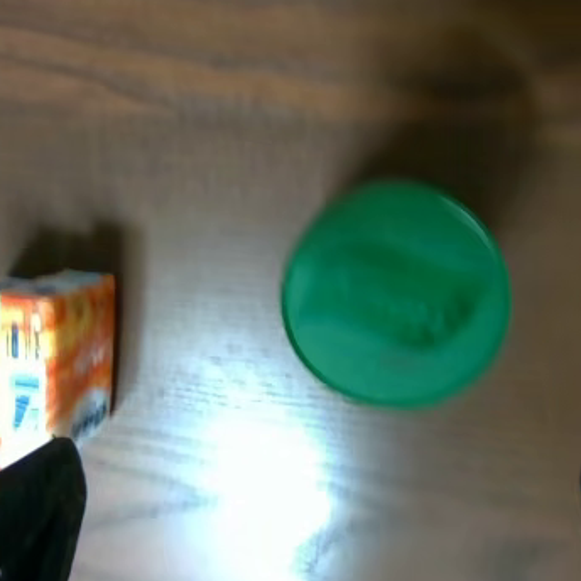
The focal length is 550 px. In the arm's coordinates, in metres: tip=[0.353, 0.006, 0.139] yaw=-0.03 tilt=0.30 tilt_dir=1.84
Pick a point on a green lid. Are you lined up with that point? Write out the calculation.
Green lid: pixel (396, 293)
Going straight down, the gripper lands at: (342, 366)
Error right in the image ≈ 0.015 m
Error up in the image ≈ 0.022 m
Image right, in the arm's axes = (cos(yaw), sin(yaw)) = (cos(-0.03), sin(-0.03)) = (1.000, -0.030)
Image up, in the arm's axes = (-sin(yaw), cos(yaw)) = (0.030, 1.000)
Move = error right × image right + error up × image up = 0.015 × (1.000, -0.030) + 0.022 × (0.030, 1.000) = (0.016, 0.022) m
Target = tip + move = (0.353, 0.006) + (0.016, 0.022) = (0.369, 0.028) m
Distance to move = √(0.016² + 0.022²) = 0.027 m
Lined up (within 0.02 m)? 0.027 ≥ 0.02, so no
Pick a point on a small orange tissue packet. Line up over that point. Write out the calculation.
Small orange tissue packet: pixel (53, 314)
Going straight down, the gripper lands at: (342, 366)
Error right in the image ≈ -0.111 m
Error up in the image ≈ 0.005 m
Image right, in the arm's axes = (cos(yaw), sin(yaw)) = (cos(-0.03), sin(-0.03)) = (1.000, -0.030)
Image up, in the arm's axes = (-sin(yaw), cos(yaw)) = (0.030, 1.000)
Move = error right × image right + error up × image up = -0.111 × (1.000, -0.030) + 0.005 × (0.030, 1.000) = (-0.111, 0.008) m
Target = tip + move = (0.353, 0.006) + (-0.111, 0.008) = (0.242, 0.014) m
Distance to move = √((-0.111)² + 0.008²) = 0.111 m
Lined up before moving (within 0.02 m)? 0.111 ≥ 0.02, so no
